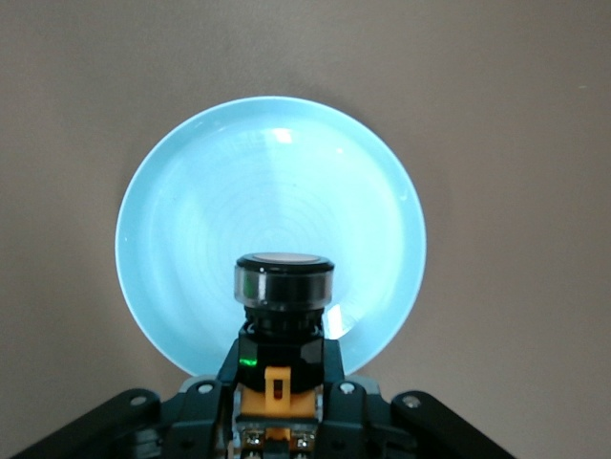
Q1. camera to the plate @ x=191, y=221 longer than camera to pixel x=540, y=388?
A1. no

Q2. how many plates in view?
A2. There is one plate in view.

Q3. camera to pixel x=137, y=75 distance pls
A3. Looks like 0.213 m.

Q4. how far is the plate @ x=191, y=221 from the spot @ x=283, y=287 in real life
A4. ~0.128 m

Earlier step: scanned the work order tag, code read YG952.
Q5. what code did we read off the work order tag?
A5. The work order tag code was YG952.

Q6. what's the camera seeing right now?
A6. A light blue round plate on a plain brownish-grey surface, with a black gripper with an orange part and a round silver-and-black tip in front of it.

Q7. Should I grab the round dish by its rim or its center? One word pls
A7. Rim

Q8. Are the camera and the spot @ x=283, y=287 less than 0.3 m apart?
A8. yes

